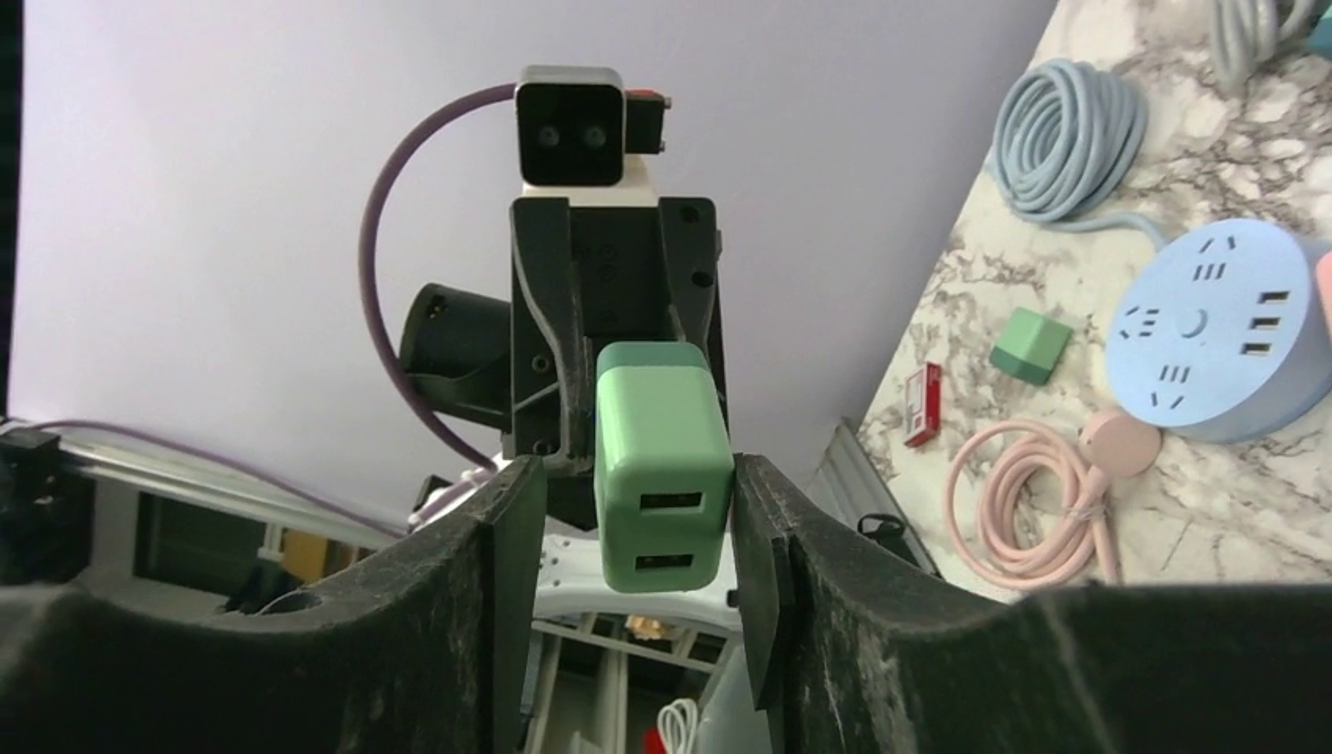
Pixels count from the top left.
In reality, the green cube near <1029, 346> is 41 millimetres wide.
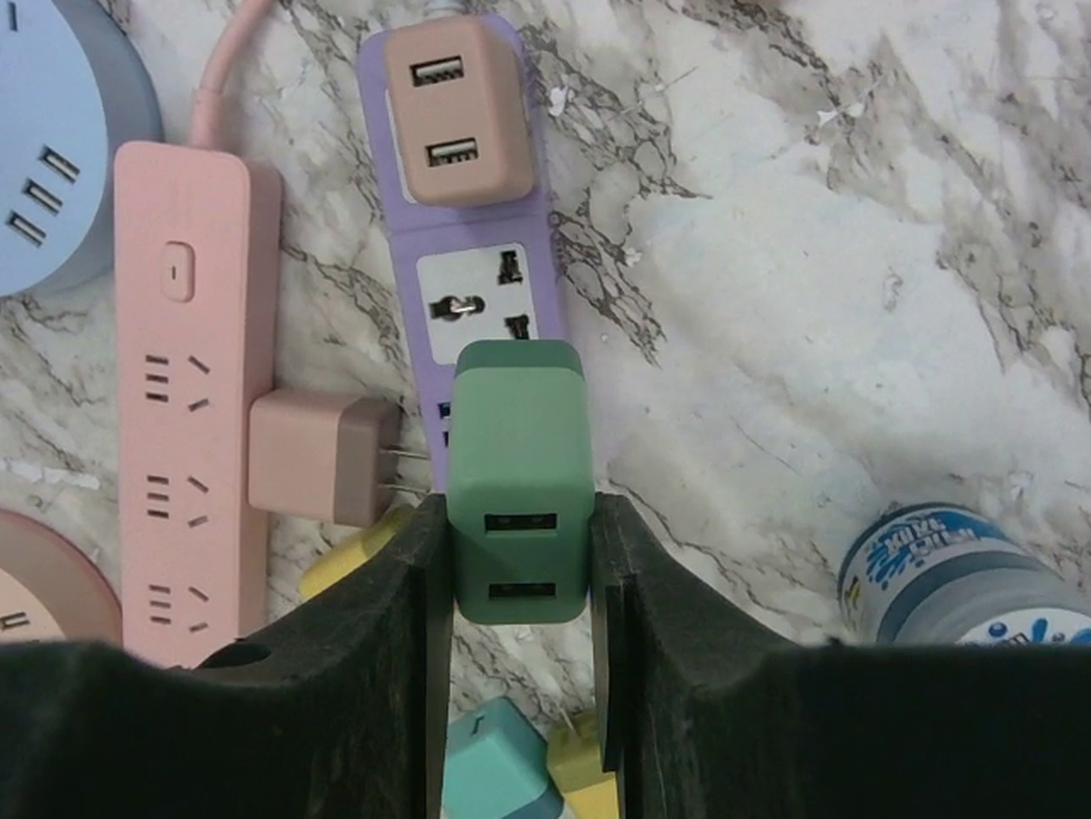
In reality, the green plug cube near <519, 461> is 25 millimetres wide.
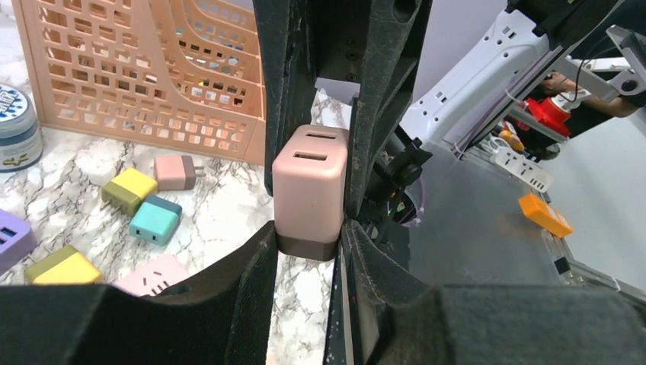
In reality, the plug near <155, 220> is 43 millimetres wide.
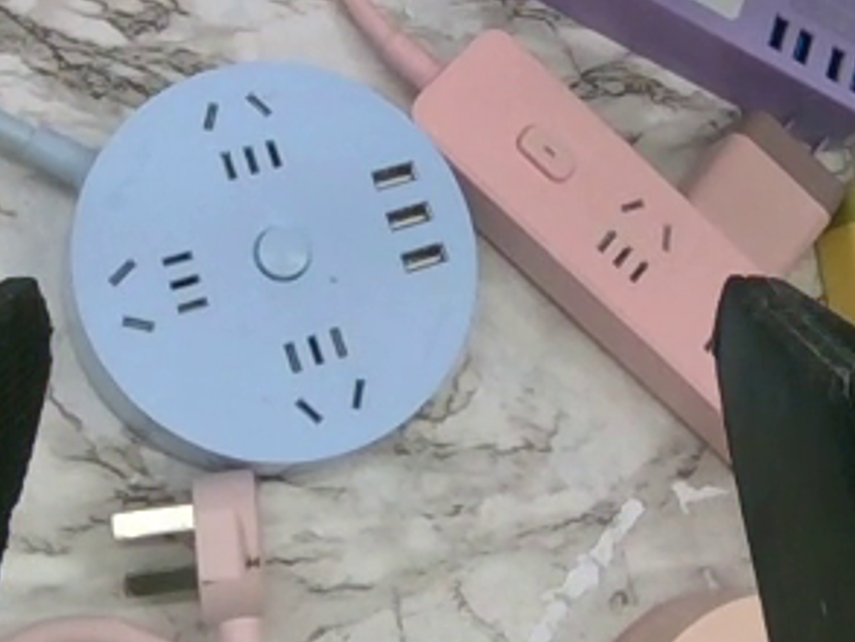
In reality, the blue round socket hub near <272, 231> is 106 millimetres wide.
